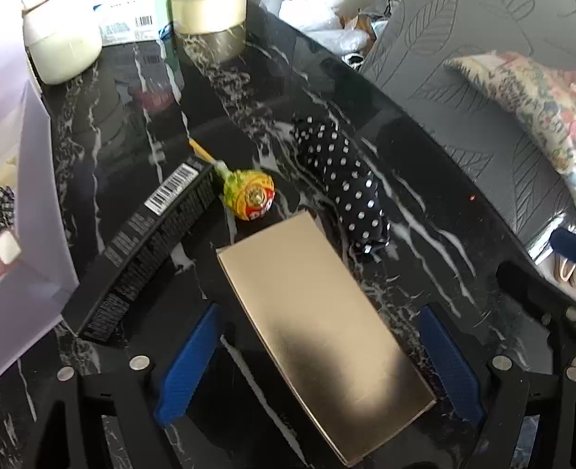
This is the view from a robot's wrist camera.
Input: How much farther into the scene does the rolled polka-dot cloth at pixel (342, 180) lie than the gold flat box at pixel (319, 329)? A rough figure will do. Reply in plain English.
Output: About 5 cm.
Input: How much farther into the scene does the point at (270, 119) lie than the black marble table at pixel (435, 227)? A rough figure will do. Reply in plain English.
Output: About 4 cm.
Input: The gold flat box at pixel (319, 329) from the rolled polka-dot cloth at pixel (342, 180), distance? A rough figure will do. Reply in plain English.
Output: approx 9 cm
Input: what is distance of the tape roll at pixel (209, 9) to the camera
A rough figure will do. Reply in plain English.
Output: I'd estimate 26 cm.
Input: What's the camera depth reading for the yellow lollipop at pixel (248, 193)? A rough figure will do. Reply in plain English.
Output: I'd estimate 15 cm.
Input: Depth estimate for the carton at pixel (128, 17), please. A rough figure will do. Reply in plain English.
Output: 24 cm, roughly.
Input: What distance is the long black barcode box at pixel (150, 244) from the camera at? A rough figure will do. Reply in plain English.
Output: Roughly 13 cm from the viewpoint.
